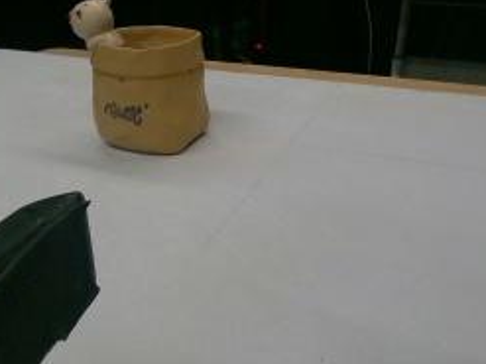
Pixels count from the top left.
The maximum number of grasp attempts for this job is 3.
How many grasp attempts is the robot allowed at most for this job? 3 attempts
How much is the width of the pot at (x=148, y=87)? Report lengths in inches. 3.0 inches
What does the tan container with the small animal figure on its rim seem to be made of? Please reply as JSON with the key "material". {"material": "ceramic or resin"}
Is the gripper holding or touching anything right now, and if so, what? Nothing that can be seen
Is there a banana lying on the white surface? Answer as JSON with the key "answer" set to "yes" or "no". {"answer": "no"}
